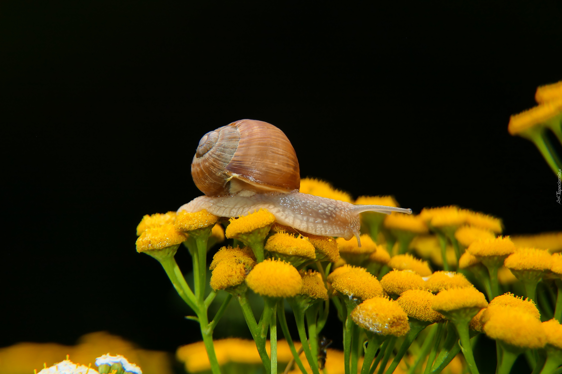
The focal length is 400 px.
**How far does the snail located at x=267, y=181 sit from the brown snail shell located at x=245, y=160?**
0.6 cm

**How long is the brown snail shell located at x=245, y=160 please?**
2.1 cm

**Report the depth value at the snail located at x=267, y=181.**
8.2 cm

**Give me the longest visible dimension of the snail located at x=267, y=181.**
4.6 cm

